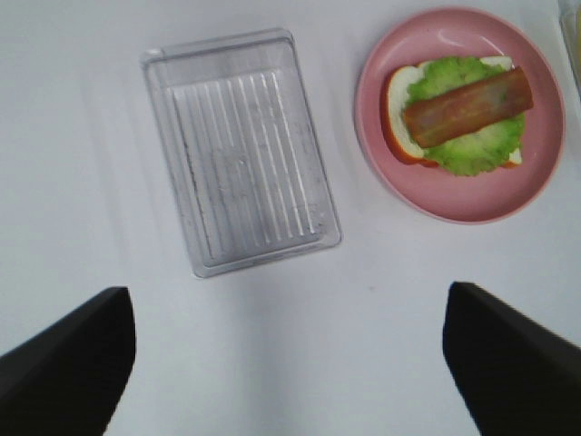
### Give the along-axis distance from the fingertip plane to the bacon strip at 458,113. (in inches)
12 inches

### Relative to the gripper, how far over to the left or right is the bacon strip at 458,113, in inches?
right: 6 inches

